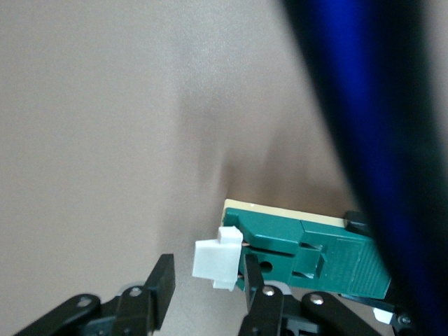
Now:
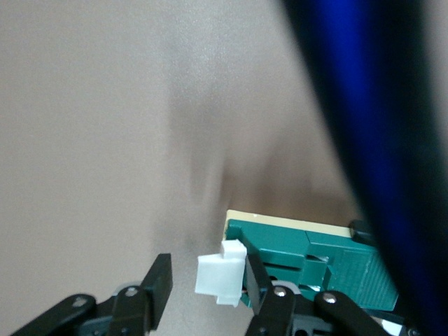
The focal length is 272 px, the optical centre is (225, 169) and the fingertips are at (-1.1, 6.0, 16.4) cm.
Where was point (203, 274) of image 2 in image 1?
[200, 258]
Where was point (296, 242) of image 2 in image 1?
[291, 230]
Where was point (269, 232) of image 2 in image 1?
[265, 220]
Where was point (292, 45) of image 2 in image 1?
[290, 40]
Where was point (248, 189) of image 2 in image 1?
[245, 179]
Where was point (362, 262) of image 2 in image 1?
[354, 250]
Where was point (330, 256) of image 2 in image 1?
[323, 244]
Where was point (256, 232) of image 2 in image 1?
[253, 219]
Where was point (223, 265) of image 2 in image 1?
[220, 250]
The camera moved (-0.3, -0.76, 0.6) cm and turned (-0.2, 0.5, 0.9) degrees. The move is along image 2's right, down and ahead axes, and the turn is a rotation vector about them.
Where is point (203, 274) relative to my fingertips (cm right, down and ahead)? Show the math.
Same point in image 1: (200, 258)
Lens distortion: small
Corrected for the turn = (200, 258) rotated by (0.2, -0.5, -0.9) degrees = (199, 257)
Shift in y = 257 - 274 = -17 px
Pixels from centre = 257 - 169 = 88 px
Depth = (focal length * move down - pixels from centre * move ahead) / shift = (272 * (-0.76) - 88 * 0.6) / (-17) = (-206.72 - 52.8) / (-17) = -259.52 / (-17) = 15.3 cm
Right of the camera = (x - centre x) * depth / focal length = (203 - 225) * 15.3 / 272 = -1.2 cm
Down from the camera = (y - centre y) * depth / focal length = (274 - 169) * 15.3 / 272 = 5.9 cm
From the fingertips = (right, down, depth) - fingertips = (-1.2, 5.9, 15.3) - (-1.1, 6.0, 16.4) = (-0.1, -0.1, -1.1) cm
Would closing now pinch that exact spot? yes
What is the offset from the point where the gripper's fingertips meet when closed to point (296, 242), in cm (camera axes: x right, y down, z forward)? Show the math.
Same point in image 1: (291, 230)
Lens distortion: small
Corrected for the turn = (291, 230) rotated by (0.2, -0.5, -0.9) degrees = (289, 228)
Shift in y = 228 - 242 = -14 px
Pixels from centre = 228 - 169 = 59 px
Depth = (focal length * move down - pixels from centre * move ahead) / shift = (272 * (-0.76) - 59 * 0.6) / (-14) = (-206.72 - 35.4) / (-14) = -242.12 / (-14) = 17.3 cm
Right of the camera = (x - centre x) * depth / focal length = (296 - 225) * 17.3 / 272 = 4.5 cm
Down from the camera = (y - centre y) * depth / focal length = (242 - 169) * 17.3 / 272 = 4.6 cm
From the fingertips = (right, down, depth) - fingertips = (4.5, 4.6, 17.3) - (-1.1, 6.0, 16.4) = (5.6, -1.4, 0.9) cm
Would closing now pinch that exact spot? no
